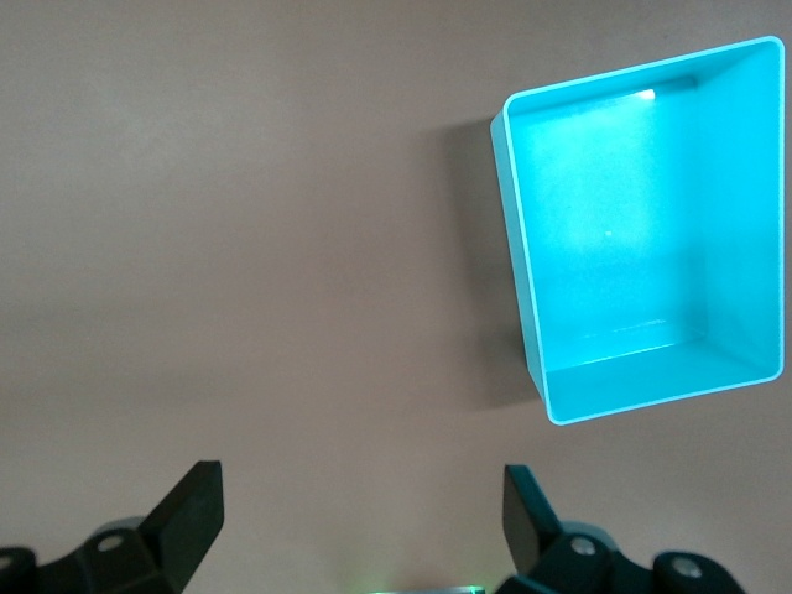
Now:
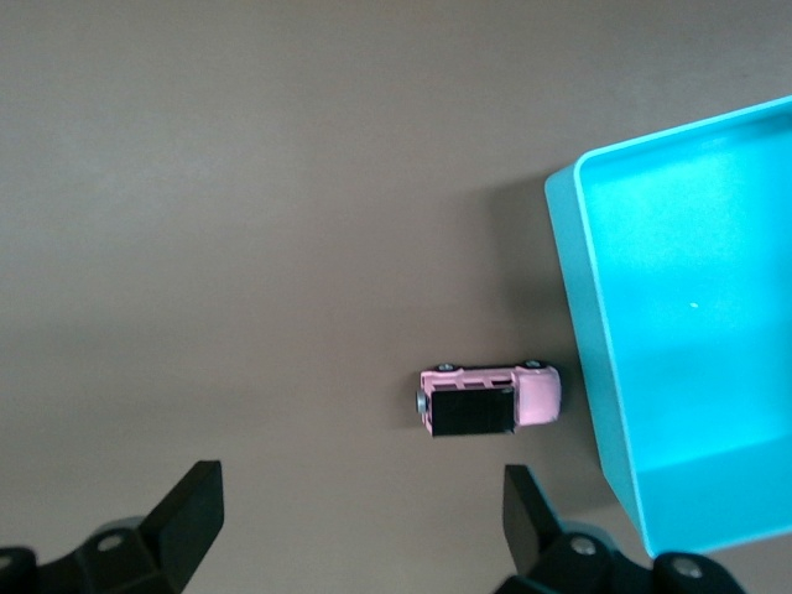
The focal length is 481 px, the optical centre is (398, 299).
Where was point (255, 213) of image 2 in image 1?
[261, 153]
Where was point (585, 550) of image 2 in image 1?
on the gripper
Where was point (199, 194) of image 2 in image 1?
[214, 137]
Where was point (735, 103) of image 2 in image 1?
[657, 59]
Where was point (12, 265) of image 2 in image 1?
[59, 198]
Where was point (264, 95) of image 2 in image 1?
[266, 52]
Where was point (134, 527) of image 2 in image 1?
on the gripper
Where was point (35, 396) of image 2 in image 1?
[82, 309]
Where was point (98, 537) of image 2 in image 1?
on the gripper
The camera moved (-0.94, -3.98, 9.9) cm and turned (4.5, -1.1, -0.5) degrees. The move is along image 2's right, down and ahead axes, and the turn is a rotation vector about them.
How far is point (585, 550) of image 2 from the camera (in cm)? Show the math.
Match in image 1: it moves with the camera, so can't triangulate
Depth by eye: about 10.1 cm
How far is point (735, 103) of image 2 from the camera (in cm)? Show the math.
Match in image 1: (657, 59)
Lens distortion: small
Without the rotation = (657, 59) rotated by (-4.5, 1.1, 0.5) degrees = (662, 105)
Parallax in x = 662 - 735 = -73 px
Pixels from centre = 662 - 398 = 264 px
Depth = (focal length * move right - pixels from centre * move ahead) / parallax = (481 * (-0.94) - 264 * 9.9) / (-73) = (-452.14 - 2613.6) / (-73) = -3065.74 / (-73) = 42.0 cm
